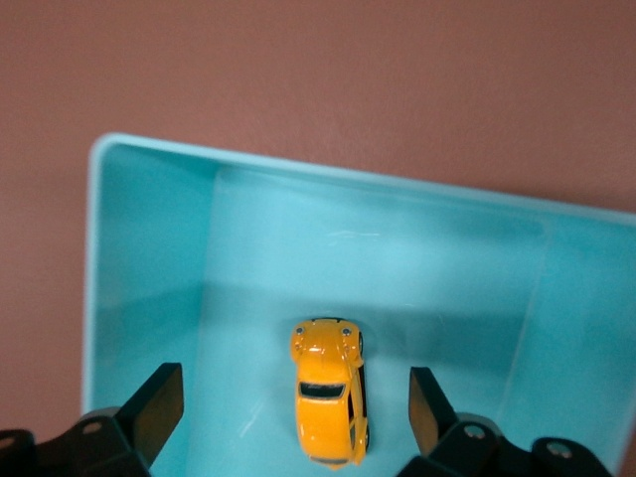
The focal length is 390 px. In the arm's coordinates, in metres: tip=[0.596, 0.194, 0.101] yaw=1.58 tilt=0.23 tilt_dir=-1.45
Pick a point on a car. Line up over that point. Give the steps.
Car: pixel (331, 389)
Spot straight below the gripper: (336, 322)
Offset right in the image ≈ 0.001 m
Offset up in the image ≈ -0.034 m
Image right, in the arm's axes = (cos(yaw), sin(yaw)) = (cos(1.58), sin(1.58)) = (-0.009, 1.000)
Image up, in the arm's axes = (-sin(yaw), cos(yaw)) = (-1.000, -0.009)
Move = offset right × image right + offset up × image up = 0.001 × (-0.009, 1.000) + (-0.034) × (-1.000, -0.009) = (0.034, 0.001) m
Target = tip + move = (0.596, 0.194) + (0.034, 0.001) = (0.630, 0.195) m
Length of the move = √(0.034² + 0.001²) = 0.034 m
Lined up already (within 0.02 m)? 0.034 ≥ 0.02, so no
